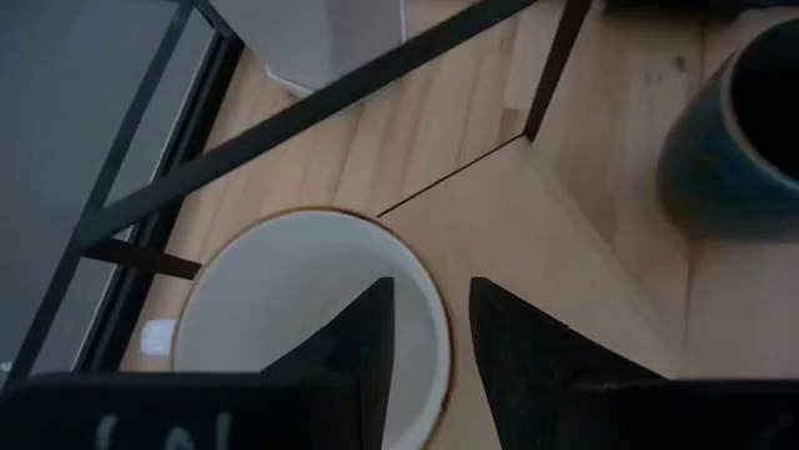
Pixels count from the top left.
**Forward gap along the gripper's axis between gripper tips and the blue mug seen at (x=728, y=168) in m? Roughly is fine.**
About 0.09 m.

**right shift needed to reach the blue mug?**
yes

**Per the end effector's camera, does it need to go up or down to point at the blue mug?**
Direction: up.

